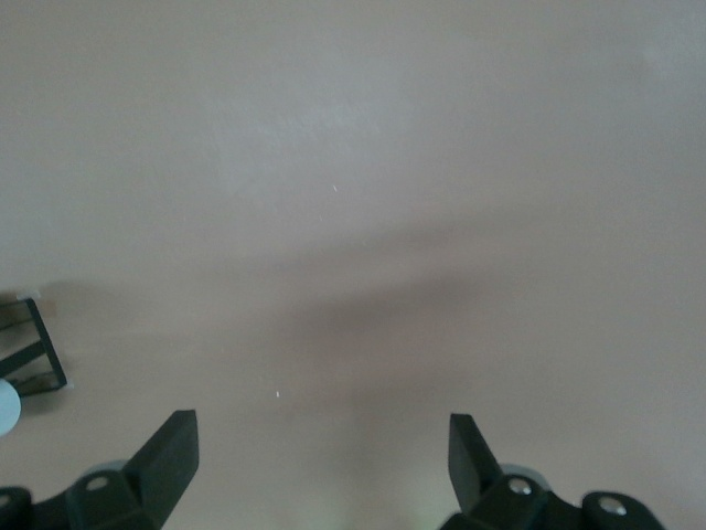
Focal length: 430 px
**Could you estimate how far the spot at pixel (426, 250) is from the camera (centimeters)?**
Maybe 56.9cm.

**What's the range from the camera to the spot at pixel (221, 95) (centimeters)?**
The camera is 52.0cm from the spot at pixel (221, 95).

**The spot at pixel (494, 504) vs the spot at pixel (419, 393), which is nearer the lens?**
That would be the spot at pixel (494, 504).

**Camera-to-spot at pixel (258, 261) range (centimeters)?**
56.5cm, roughly.

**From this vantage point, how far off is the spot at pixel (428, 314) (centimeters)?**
Estimated at 58.7cm.

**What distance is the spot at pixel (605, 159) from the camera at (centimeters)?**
Roughly 54.9cm.

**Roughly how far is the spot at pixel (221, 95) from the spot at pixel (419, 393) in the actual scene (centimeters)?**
Close to 47.7cm.

